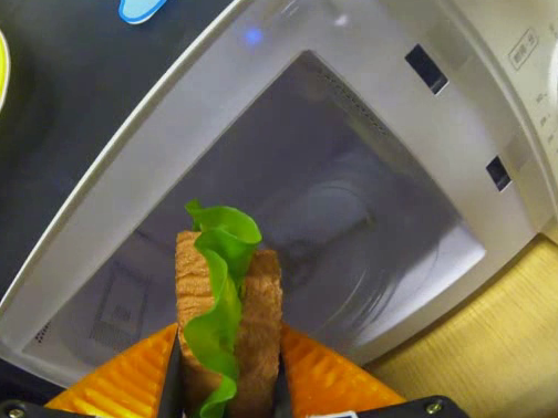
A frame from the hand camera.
The distance between the lens and the surface at [88, 100] is 16 inches.
The distance between the lens and the surface at [128, 52] is 15 inches.
The distance between the lens and the surface at [421, 123] is 5 inches.
The distance between the lens and the surface at [132, 17] is 14 inches.
The distance between the lens and the surface at [398, 380] is 9 inches.
The distance between the lens and the surface at [396, 45] is 4 inches.
